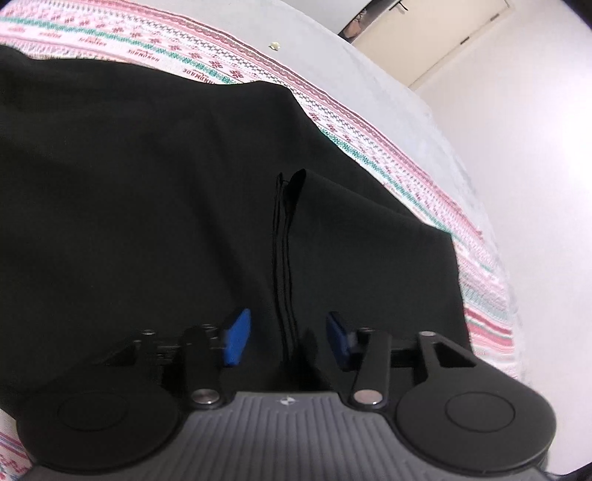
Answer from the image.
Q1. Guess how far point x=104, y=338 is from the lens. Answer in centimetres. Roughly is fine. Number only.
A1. 10

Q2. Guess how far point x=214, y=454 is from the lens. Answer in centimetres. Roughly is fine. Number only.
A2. 4

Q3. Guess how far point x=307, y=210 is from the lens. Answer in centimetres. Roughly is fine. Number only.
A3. 20

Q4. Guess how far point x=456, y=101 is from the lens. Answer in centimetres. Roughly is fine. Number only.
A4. 161

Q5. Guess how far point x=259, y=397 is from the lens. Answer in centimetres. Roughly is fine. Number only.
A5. 6

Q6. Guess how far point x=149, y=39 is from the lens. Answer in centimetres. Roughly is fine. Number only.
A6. 21

